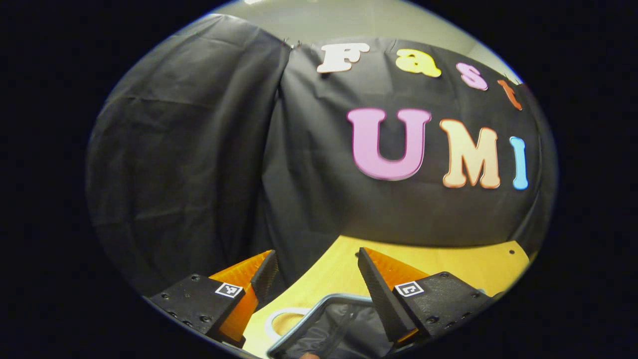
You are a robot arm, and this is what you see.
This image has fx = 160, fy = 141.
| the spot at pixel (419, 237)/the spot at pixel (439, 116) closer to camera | spot at pixel (439, 116) |
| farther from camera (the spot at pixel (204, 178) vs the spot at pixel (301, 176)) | spot at pixel (301, 176) |
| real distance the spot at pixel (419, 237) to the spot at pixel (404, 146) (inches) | 17.4 |
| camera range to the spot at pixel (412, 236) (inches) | 22.5 |
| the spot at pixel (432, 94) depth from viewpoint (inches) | 17.0 |
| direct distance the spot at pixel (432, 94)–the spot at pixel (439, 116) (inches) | 4.9 |
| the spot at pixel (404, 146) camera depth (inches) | 20.5 |
